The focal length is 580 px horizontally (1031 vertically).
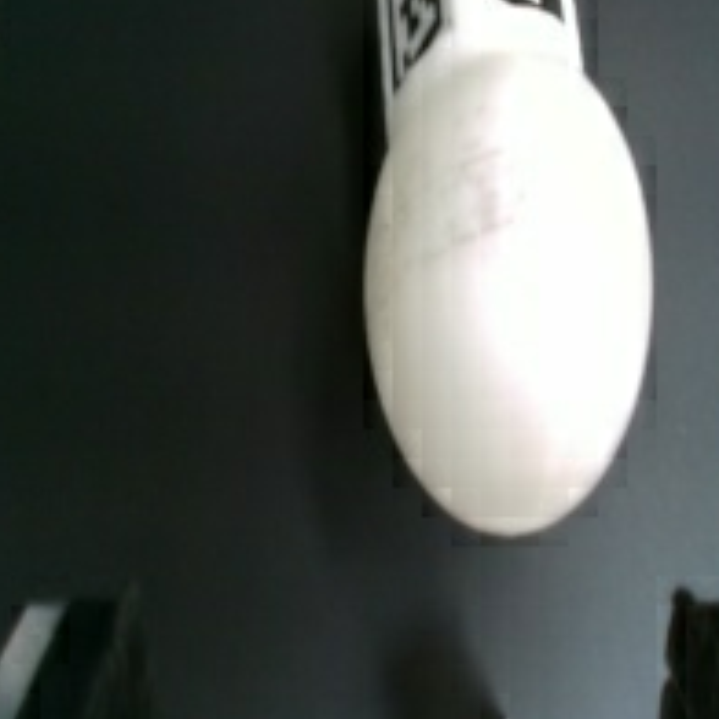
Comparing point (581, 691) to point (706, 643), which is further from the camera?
point (581, 691)

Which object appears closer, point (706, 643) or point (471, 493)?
point (706, 643)

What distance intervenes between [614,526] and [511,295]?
73mm

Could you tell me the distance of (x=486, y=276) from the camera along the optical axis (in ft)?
0.33

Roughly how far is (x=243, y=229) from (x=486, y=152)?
0.08 meters

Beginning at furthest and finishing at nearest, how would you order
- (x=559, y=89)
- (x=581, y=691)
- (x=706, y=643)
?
(x=581, y=691) → (x=559, y=89) → (x=706, y=643)

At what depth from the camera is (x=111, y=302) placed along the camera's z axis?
162 mm

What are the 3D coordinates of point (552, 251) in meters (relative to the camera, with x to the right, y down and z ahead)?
(0.034, -0.011, 0.100)

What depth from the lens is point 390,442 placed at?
0.513 ft

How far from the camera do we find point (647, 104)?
0.537 ft

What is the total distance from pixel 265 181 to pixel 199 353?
0.03m

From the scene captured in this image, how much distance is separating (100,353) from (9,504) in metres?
0.03

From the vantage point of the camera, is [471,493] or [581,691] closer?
[471,493]

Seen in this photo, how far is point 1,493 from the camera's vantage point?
15.8cm

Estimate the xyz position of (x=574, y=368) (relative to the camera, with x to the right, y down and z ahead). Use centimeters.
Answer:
(3.8, 0.1, 10.3)

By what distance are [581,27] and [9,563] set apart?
17.9 cm

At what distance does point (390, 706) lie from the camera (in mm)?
149

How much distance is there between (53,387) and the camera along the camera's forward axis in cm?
16.0

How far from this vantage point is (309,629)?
15.2 cm

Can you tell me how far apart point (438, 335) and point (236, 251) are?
0.250 ft

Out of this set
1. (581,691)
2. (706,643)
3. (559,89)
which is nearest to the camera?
(706,643)

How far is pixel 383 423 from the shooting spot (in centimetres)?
15.7

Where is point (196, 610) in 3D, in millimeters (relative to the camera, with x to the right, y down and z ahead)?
(-43, 37, 153)
